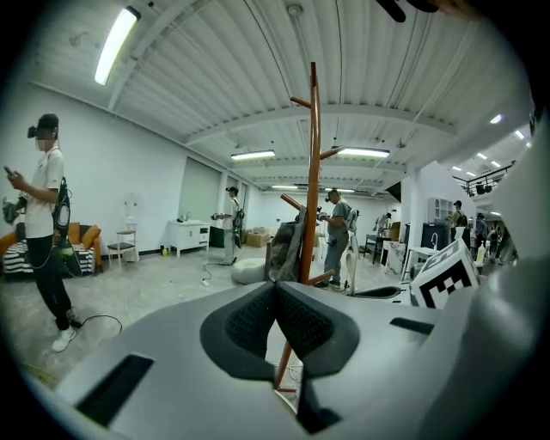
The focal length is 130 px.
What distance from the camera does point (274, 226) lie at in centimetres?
686.3

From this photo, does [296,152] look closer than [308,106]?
No

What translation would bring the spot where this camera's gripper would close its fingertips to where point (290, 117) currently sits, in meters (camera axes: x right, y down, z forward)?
(0.247, -1.901, 1.871)

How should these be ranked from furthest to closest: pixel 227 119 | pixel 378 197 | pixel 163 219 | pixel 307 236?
pixel 378 197 > pixel 163 219 > pixel 227 119 > pixel 307 236

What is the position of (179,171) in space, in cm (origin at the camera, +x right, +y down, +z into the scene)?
(-297.4, -148.5, 330.7)

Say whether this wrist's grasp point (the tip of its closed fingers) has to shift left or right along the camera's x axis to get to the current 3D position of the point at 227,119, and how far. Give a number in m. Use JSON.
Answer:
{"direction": "left", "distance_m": 1.134}

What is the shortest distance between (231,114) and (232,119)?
0.498ft

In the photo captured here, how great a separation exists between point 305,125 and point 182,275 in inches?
159.90

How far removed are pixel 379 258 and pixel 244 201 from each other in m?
6.76

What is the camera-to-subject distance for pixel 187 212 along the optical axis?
3.87 m

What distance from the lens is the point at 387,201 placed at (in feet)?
18.30

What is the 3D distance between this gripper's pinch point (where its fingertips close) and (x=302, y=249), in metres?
0.30

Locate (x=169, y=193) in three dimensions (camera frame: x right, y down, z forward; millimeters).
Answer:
(-3097, -761, 3125)

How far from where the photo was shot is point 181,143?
2.94 metres

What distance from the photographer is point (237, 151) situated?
13.404ft

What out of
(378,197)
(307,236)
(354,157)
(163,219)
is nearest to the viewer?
(307,236)

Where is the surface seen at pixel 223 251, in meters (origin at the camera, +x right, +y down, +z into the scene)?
(-1.833, 1.075, 4.207)

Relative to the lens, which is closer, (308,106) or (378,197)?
(308,106)

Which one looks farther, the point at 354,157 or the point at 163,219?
the point at 354,157

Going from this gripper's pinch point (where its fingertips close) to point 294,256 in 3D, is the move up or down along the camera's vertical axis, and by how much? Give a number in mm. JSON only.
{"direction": "down", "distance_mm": 54}

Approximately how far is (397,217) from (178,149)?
9808 mm

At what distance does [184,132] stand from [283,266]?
14.476 feet

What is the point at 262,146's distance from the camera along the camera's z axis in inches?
145.00

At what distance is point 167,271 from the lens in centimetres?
208.7

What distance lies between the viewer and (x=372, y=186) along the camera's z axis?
5.19 m

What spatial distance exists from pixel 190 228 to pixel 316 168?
401.5 centimetres

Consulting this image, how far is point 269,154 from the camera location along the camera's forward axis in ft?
10.71
